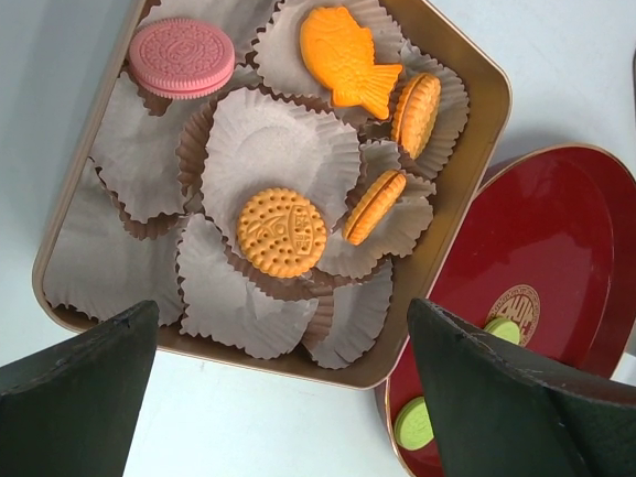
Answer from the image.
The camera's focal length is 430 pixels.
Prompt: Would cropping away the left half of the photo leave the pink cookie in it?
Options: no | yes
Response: no

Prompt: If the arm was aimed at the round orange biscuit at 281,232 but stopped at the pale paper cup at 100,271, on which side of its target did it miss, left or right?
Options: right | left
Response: left

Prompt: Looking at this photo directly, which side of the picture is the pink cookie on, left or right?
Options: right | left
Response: left

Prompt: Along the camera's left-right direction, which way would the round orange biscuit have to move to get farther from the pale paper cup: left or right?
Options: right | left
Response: right

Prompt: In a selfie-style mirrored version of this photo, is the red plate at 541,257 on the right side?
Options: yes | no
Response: no

